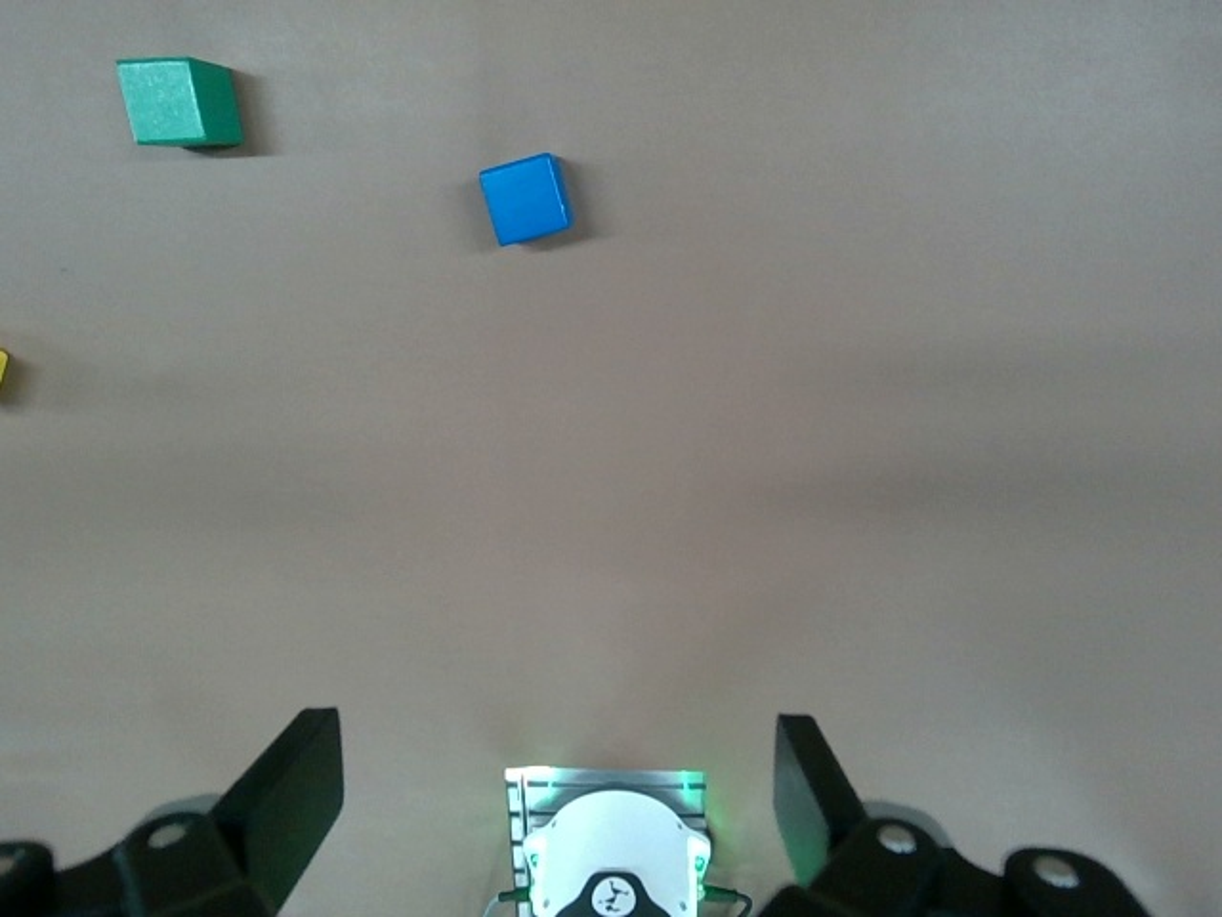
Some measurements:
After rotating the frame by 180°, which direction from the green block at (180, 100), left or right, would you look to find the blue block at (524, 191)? Left
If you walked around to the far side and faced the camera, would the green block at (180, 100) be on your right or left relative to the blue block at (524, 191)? Right
